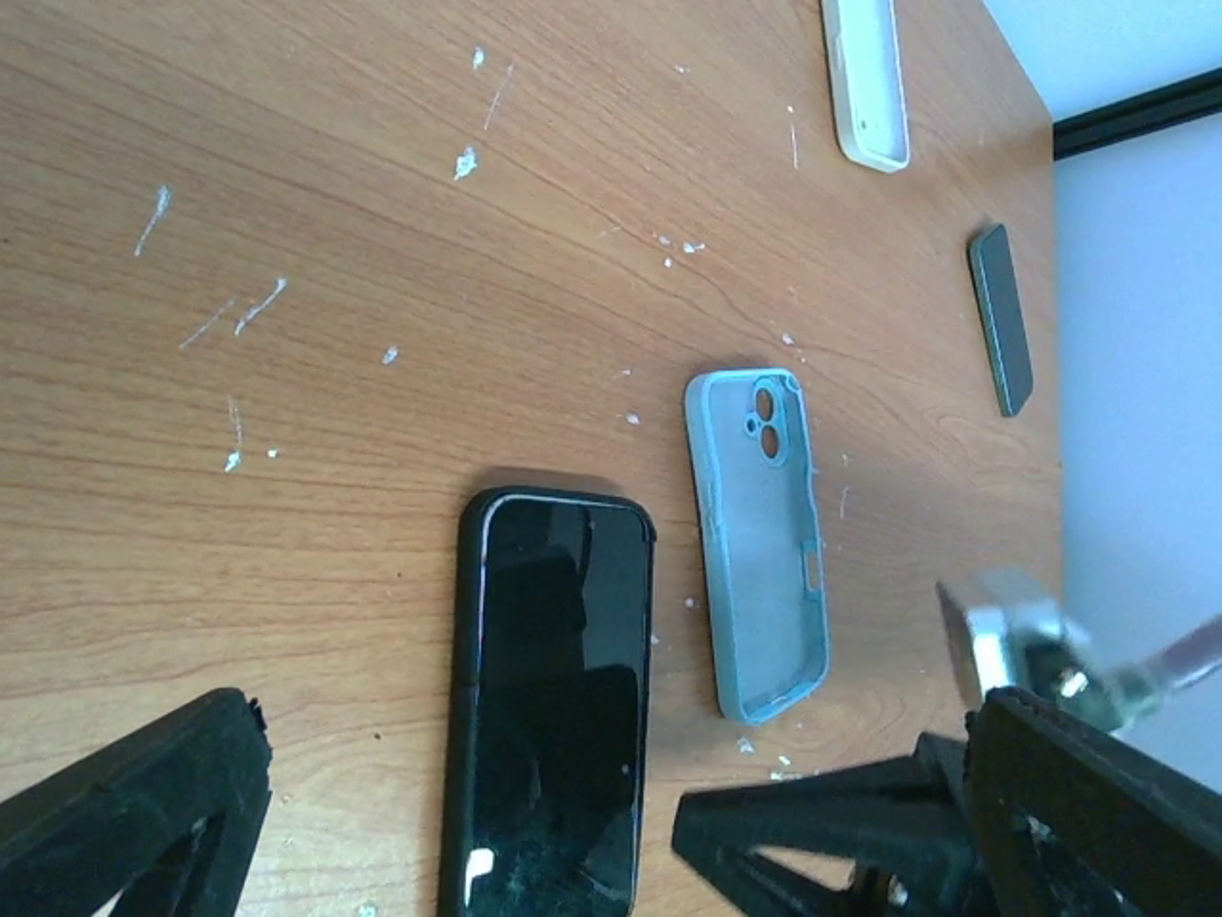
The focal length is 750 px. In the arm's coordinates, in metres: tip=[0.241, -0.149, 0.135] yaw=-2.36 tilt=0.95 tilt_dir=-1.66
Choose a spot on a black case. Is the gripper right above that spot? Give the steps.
Black case: pixel (464, 677)
Where the gripper would land: (238, 645)
Gap right in the picture ≈ 0.062 m
Gap up in the picture ≈ -0.014 m
Picture right, in the arm's axes = (cos(yaw), sin(yaw)) = (cos(-2.36), sin(-2.36)) = (-0.710, -0.704)
Picture up, in the arm's axes = (-sin(yaw), cos(yaw)) = (0.704, -0.710)
Move = gap right * picture right + gap up * picture up = 0.062 * (-0.710, -0.704) + (-0.014) * (0.704, -0.710) = (-0.054, -0.034) m
Target = tip + move = (0.241, -0.149) + (-0.054, -0.034) = (0.187, -0.183) m
Distance to move = sqrt((-0.054)^2 + (-0.034)^2) = 0.064 m
Lined up (within 0.02 m)? 0.064 >= 0.02, so no
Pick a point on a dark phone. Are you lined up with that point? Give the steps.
Dark phone: pixel (548, 692)
Where the gripper would land: (238, 645)
Gap right in the picture ≈ 0.091 m
Gap up in the picture ≈ -0.022 m
Picture right, in the arm's axes = (cos(yaw), sin(yaw)) = (cos(-2.36), sin(-2.36)) = (-0.710, -0.704)
Picture up, in the arm's axes = (-sin(yaw), cos(yaw)) = (0.704, -0.710)
Move = gap right * picture right + gap up * picture up = 0.091 * (-0.710, -0.704) + (-0.022) * (0.704, -0.710) = (-0.080, -0.048) m
Target = tip + move = (0.241, -0.149) + (-0.080, -0.048) = (0.161, -0.197) m
Distance to move = sqrt((-0.080)^2 + (-0.048)^2) = 0.093 m
Lined up (within 0.02 m)? 0.093 >= 0.02, so no
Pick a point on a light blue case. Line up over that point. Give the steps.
Light blue case: pixel (753, 495)
Where the gripper would land: (238, 645)
Gap right in the picture ≈ 0.216 m
Gap up in the picture ≈ 0.047 m
Picture right, in the arm's axes = (cos(yaw), sin(yaw)) = (cos(-2.36), sin(-2.36)) = (-0.710, -0.704)
Picture up, in the arm's axes = (-sin(yaw), cos(yaw)) = (0.704, -0.710)
Move = gap right * picture right + gap up * picture up = 0.216 * (-0.710, -0.704) + 0.047 * (0.704, -0.710) = (-0.120, -0.185) m
Target = tip + move = (0.241, -0.149) + (-0.120, -0.185) = (0.121, -0.334) m
Distance to move = sqrt((-0.120)^2 + (-0.185)^2) = 0.221 m
Lined up before moving (within 0.02 m)? 0.221 >= 0.02, so no
